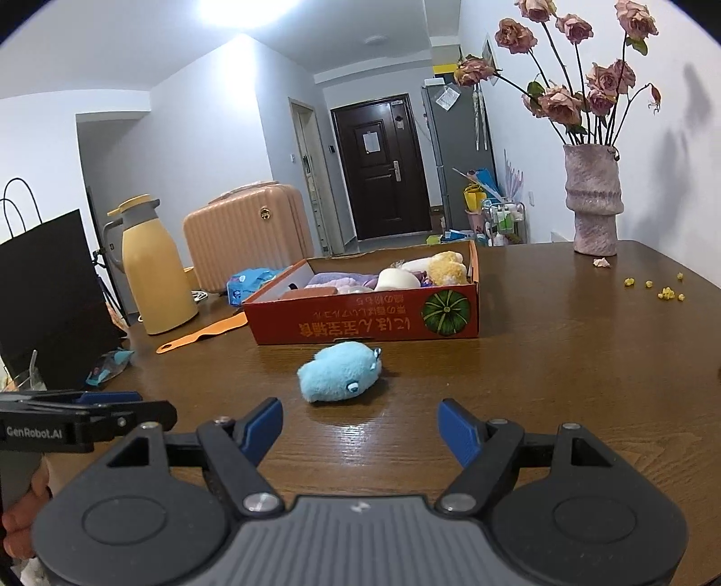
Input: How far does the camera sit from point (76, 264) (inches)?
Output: 18.3 inches
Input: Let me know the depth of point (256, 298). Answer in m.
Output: 0.500 meters
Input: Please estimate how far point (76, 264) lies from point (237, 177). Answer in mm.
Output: 2730 millimeters
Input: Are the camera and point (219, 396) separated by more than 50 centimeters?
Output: no
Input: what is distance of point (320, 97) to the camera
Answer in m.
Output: 4.067 meters
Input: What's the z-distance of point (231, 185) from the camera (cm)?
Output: 283.9 centimeters
